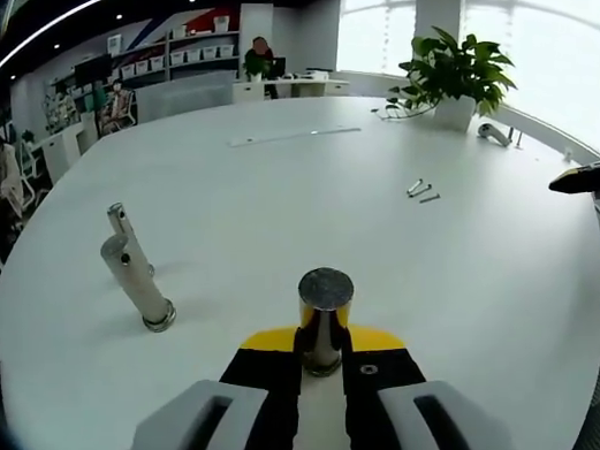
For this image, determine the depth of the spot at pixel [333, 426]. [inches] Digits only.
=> 3.5
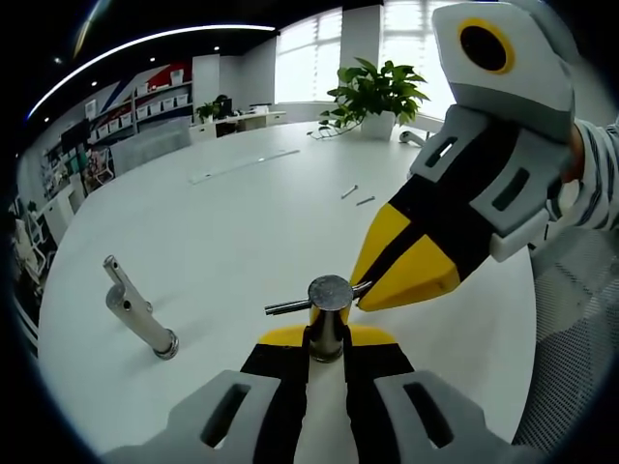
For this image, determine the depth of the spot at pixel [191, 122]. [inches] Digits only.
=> 126.7
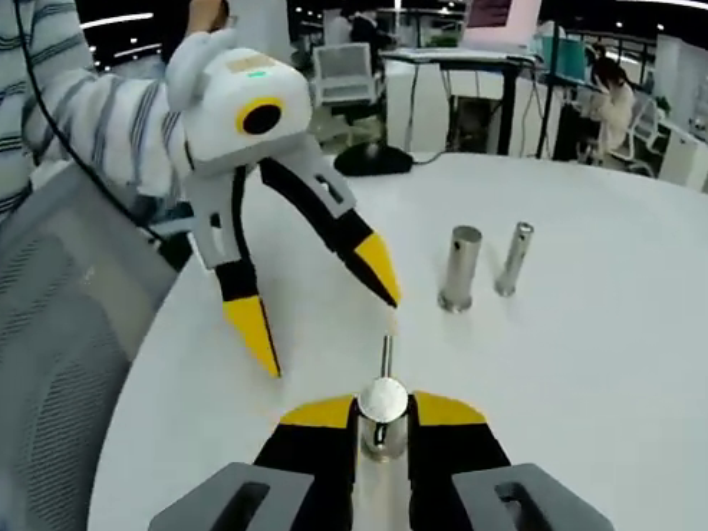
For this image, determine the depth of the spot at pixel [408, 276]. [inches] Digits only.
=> 9.8
